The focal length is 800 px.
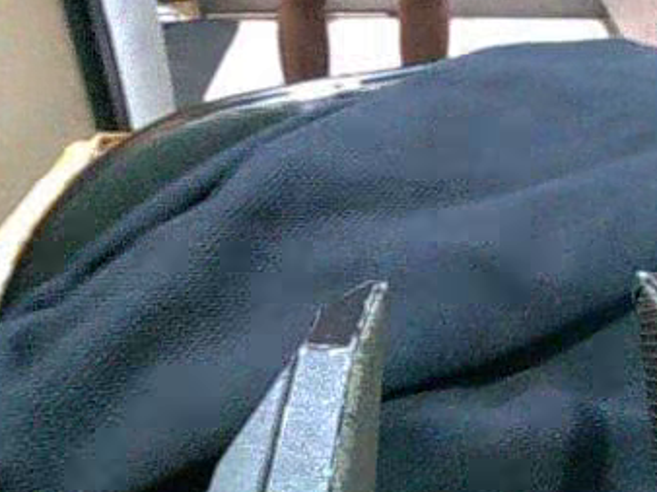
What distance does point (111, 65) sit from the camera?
3.463 feet

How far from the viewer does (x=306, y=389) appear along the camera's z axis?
0.085m

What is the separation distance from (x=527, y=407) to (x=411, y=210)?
53 mm

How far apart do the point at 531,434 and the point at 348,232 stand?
2.24 inches

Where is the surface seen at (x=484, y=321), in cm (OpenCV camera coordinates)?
(3.0, 1.4, 15.0)

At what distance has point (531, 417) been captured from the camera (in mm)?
143

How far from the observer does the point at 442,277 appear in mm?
155

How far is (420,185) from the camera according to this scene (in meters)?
0.181

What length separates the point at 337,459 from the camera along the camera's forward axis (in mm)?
77

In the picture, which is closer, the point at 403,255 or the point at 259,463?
the point at 259,463

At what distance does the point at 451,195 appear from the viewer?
181 mm

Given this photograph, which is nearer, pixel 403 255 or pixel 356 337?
pixel 356 337

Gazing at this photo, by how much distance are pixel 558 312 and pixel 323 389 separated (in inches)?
3.12

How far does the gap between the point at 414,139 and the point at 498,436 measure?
0.081 metres

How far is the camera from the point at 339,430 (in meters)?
0.080

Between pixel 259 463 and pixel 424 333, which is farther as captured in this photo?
pixel 424 333

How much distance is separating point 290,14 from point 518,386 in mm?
1210

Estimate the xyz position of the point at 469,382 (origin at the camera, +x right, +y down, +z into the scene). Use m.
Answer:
(0.027, 0.026, 0.150)

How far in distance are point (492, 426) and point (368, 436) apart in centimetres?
5.8

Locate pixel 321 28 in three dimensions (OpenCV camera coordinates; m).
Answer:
(-0.009, -0.357, 1.307)

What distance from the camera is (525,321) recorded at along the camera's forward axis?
0.491 feet
